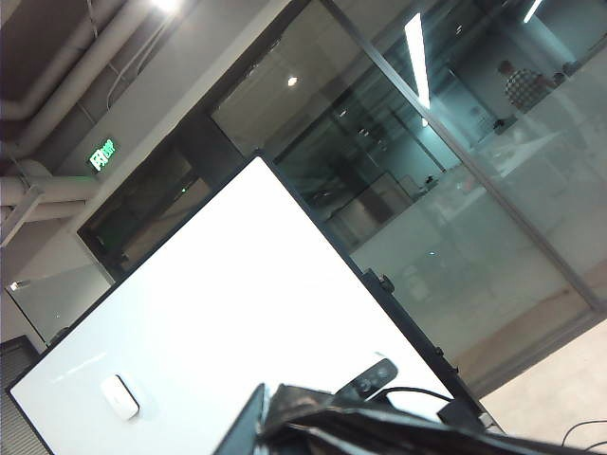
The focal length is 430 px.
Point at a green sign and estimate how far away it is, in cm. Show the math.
Location: (100, 158)
Opposite edges: (93, 165), (114, 144)
Apparent size = sqrt((114 - 93)^2 + (165 - 144)^2) = 30 px
Physical size: about 21.5 cm
Distance from the camera = focal length * physical size / apparent size = 430 * 21.5 / 30 = 308.2 cm
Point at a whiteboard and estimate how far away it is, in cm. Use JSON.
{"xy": [248, 300], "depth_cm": 111.3}
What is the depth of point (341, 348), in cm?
103.4
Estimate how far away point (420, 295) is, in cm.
286.5
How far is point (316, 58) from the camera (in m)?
2.995
